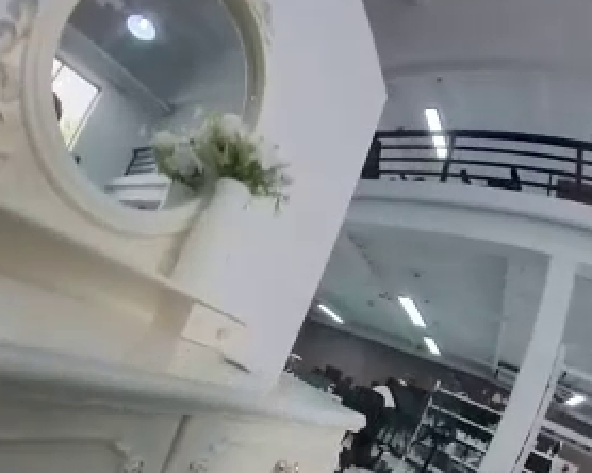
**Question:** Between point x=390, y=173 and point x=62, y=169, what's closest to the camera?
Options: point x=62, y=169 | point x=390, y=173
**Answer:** point x=62, y=169

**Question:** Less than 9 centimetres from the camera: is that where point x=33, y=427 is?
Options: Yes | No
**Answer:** No

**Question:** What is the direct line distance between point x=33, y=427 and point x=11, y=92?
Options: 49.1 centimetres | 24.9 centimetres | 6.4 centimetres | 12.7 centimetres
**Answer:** 49.1 centimetres

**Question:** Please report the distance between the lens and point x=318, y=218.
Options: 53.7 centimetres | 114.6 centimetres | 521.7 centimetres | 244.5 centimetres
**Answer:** 114.6 centimetres

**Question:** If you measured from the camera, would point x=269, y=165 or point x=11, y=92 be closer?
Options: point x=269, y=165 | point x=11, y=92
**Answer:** point x=11, y=92

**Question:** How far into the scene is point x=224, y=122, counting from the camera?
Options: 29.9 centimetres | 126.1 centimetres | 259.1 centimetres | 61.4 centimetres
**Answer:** 61.4 centimetres

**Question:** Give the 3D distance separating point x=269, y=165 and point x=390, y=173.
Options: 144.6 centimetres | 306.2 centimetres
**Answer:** 306.2 centimetres

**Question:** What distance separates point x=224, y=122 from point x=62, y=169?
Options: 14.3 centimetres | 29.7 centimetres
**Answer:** 29.7 centimetres

